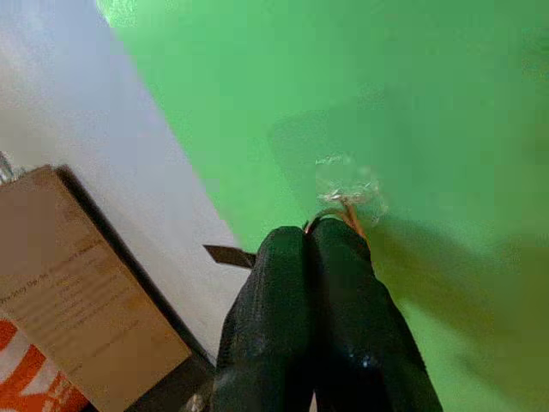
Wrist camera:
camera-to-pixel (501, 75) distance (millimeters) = 53
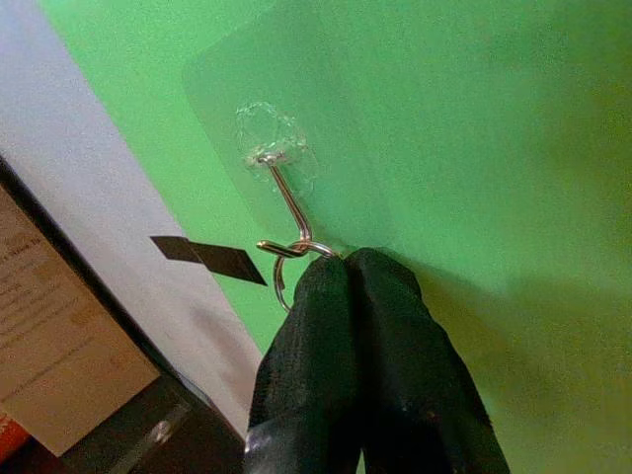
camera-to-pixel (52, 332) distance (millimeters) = 479
